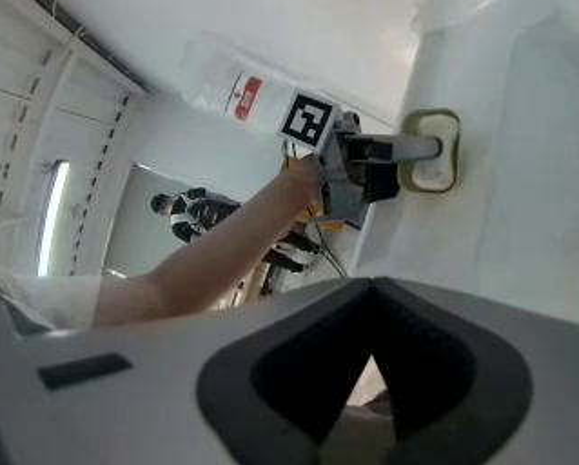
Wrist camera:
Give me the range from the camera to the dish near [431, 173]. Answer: 28.5 centimetres
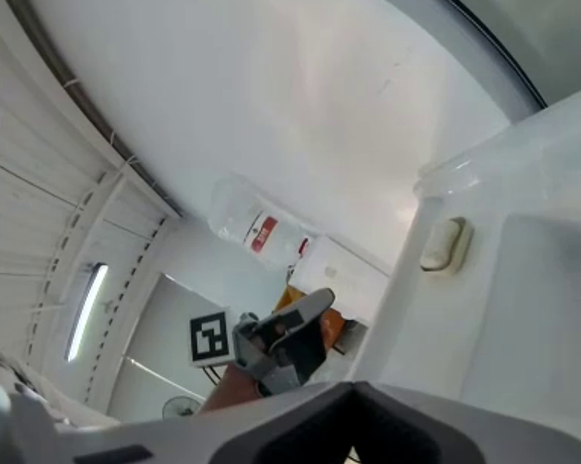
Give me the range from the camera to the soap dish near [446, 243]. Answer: 30.4 centimetres
